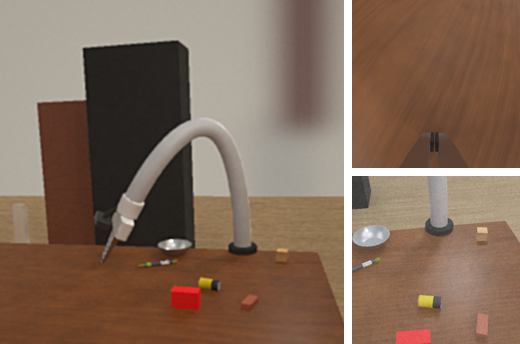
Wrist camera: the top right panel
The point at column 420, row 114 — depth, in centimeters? roughly 12.8 centimeters
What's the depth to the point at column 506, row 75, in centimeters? roughly 16.8 centimeters
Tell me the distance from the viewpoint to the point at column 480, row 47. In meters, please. roughly 0.174 meters
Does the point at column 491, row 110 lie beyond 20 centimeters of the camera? no
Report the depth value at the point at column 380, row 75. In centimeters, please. roughly 13.2 centimeters
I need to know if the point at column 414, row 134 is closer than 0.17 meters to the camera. yes
